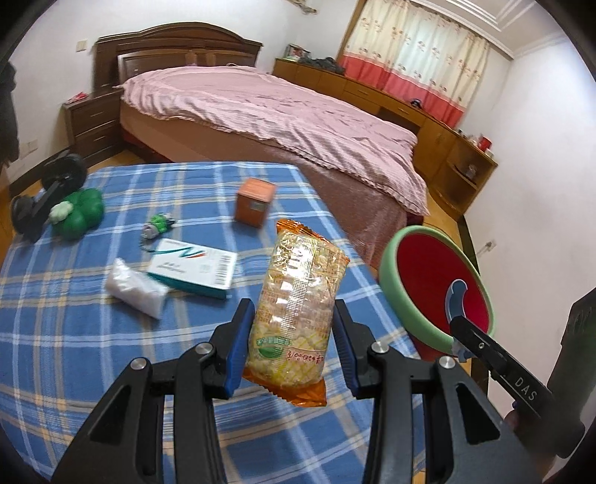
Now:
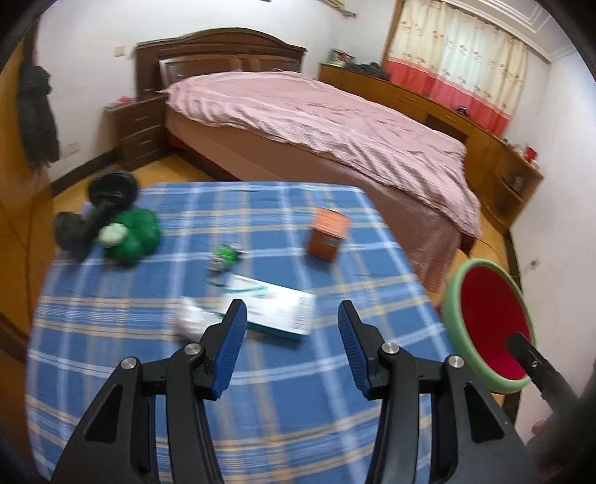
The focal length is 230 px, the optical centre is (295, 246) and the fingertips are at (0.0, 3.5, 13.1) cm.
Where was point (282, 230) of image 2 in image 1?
[214, 202]
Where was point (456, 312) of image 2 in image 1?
[394, 274]
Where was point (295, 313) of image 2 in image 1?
[217, 270]
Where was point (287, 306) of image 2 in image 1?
[209, 264]
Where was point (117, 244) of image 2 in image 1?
[63, 219]
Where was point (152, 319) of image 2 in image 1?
[92, 285]
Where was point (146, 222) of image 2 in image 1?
[91, 199]
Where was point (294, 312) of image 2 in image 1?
[216, 269]
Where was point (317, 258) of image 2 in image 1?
[245, 225]
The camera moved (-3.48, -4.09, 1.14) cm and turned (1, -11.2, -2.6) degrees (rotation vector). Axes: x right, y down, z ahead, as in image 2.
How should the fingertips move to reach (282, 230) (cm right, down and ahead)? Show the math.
Same point in image 1: (214, 202)
Lens distortion: too large to triangulate
Depth by eye ≈ 32.6 cm
Right of the camera = (x - centre x) × depth / focal length = (282 - 295) × 32.6 / 230 = -1.8 cm
Down from the camera = (y - centre y) × depth / focal length = (230 - 246) × 32.6 / 230 = -2.3 cm
From the fingertips = (right, down, depth) - fingertips = (-1.8, -2.3, 32.6) - (0.0, 3.5, 13.1) = (-1.8, -5.8, 19.5) cm
Would closing now pinch that exact spot? no
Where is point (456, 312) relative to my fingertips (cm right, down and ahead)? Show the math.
Same point in image 1: (394, 274)
Lens distortion: too large to triangulate
Depth by eye ≈ 24.6 cm
Right of the camera ≈ 21.9 cm
Down from the camera ≈ 9.0 cm
From the fingertips = (right, down, depth) - fingertips = (21.9, 9.0, 24.6) - (0.0, 3.5, 13.1) = (21.9, 5.5, 11.5) cm
Would closing now pinch that exact spot? no
